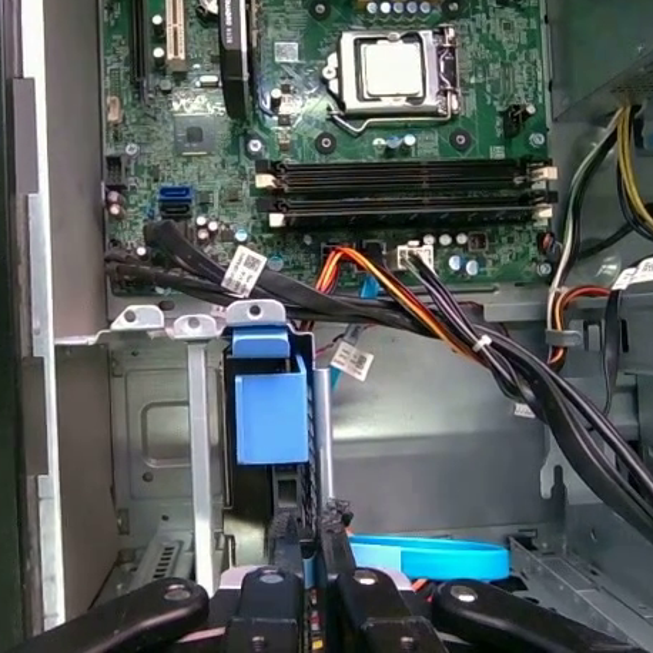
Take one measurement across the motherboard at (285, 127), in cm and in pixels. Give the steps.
Actual span ≈ 24.3 cm
Endpoints: (106, 127), (545, 127)
Span in the image = 545 - 106 = 439 px
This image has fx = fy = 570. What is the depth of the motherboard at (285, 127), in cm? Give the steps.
Distance from the camera = focal length · actual span / span in the image = 570 · 24.3 / 439 = 31.6 cm
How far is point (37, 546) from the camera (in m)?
0.150
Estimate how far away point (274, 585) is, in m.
0.112
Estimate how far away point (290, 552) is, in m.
0.139
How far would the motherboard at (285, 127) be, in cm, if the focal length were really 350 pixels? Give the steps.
Distance from the camera = focal length · actual span / span in the image = 350 · 24.3 / 439 = 19.4 cm
